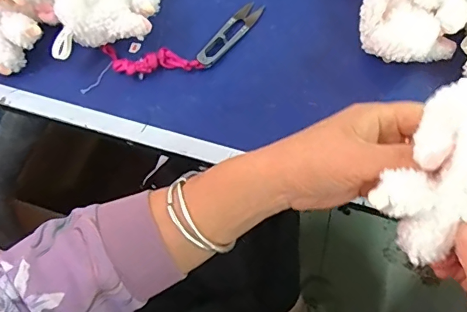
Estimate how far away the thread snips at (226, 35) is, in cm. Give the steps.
Edge pixels: (203, 65), (262, 6)
Real size ≈ 9.1 cm
Size in pixels = √((262 − 203)² + (65 − 6)²) = 83 px
Focal length ≈ 450 px
Distance from the camera = focal length × real size ÷ size in pixels = 450 × 9.1 ÷ 83 = 49.3 cm
